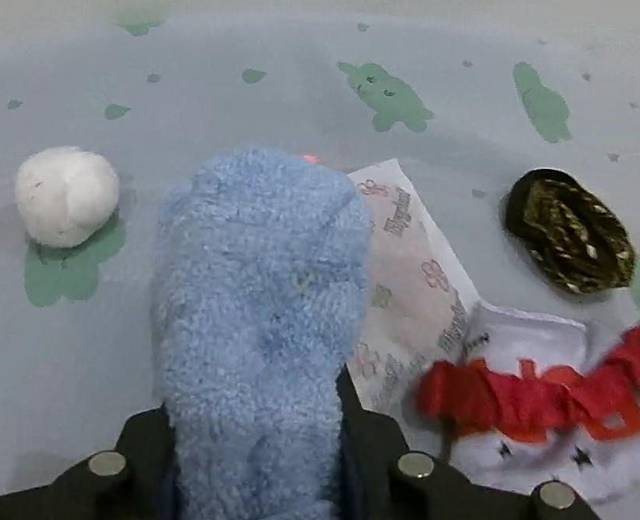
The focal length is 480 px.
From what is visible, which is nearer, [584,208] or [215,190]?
[215,190]

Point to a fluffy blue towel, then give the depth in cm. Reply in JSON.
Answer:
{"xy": [259, 322], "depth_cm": 10.4}

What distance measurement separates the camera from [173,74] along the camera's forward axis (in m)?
0.246

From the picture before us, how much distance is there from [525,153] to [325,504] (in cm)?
24.1

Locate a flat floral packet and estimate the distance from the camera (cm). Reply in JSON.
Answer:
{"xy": [412, 284], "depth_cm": 18.9}

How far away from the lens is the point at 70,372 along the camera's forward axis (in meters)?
0.156

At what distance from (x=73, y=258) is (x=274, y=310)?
0.119 metres

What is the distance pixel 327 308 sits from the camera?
11.3 centimetres

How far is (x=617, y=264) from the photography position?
0.685 feet

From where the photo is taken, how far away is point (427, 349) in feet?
0.577

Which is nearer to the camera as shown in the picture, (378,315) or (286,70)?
(378,315)

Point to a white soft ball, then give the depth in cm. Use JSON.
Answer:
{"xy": [66, 206], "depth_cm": 16.3}

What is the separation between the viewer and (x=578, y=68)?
13.21 inches

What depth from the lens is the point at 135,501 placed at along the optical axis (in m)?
0.070

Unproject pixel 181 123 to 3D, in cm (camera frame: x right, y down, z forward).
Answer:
(-6.9, -6.9, 22.8)

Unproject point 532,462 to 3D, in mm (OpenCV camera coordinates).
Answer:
(78, 72, 149)

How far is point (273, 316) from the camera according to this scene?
10.6cm

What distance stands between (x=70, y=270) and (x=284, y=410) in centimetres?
13.0

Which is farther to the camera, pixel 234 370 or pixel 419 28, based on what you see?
pixel 419 28

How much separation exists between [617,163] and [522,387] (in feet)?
0.708
